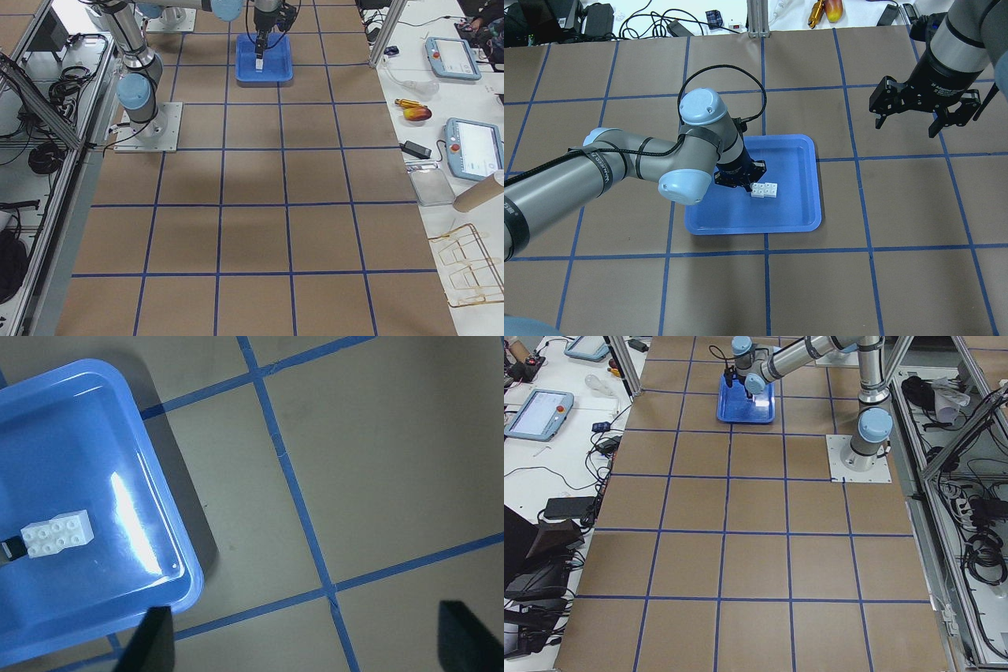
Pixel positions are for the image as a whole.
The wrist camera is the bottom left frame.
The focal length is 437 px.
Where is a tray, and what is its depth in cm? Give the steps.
Position in the image: (62, 466)
Edges: (10, 386), (90, 639)
Span in the image = √((90 − 10)² + (639 − 386)²) = 265 px
Actual span ≈ 26.7 cm
Distance = focal length × actual span ÷ span in the image = 437 × 26.7 ÷ 265 = 44.0 cm
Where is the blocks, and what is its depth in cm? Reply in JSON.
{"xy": [58, 535], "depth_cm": 44.5}
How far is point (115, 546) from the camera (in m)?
0.466
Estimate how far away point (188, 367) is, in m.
0.430
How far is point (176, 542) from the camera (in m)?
0.460
